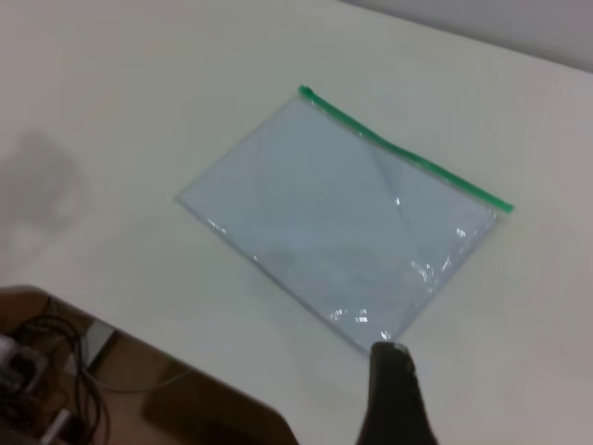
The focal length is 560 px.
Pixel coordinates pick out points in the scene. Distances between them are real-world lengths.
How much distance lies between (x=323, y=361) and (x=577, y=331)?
0.254 m

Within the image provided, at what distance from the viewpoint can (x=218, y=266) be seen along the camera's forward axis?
638 mm

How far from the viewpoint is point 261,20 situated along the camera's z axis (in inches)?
32.51

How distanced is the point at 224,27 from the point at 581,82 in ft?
1.602

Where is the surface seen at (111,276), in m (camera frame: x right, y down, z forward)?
(-0.204, 0.056, 0.644)

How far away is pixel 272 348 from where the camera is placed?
1.922 ft

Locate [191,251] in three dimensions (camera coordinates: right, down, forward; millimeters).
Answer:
(-116, 28, 651)

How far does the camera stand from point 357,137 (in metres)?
0.708

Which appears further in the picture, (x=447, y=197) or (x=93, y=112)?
(x=93, y=112)

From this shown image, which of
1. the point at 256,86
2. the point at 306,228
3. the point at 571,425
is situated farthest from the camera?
the point at 256,86

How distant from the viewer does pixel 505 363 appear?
21.94 inches

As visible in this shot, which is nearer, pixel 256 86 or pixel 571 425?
pixel 571 425

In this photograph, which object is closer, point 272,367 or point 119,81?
point 272,367

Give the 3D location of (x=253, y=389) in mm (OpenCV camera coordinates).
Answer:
(-38, 163, 567)

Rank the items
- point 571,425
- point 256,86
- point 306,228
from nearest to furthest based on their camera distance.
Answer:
point 571,425 < point 306,228 < point 256,86

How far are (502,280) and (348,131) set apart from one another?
0.852 ft

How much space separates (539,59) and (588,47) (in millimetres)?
58

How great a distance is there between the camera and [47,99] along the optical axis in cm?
78.7

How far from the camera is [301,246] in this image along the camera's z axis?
0.640 metres

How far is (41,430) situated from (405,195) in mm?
1147

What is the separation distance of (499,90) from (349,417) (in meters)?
0.452

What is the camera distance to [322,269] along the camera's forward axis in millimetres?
623

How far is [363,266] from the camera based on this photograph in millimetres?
621
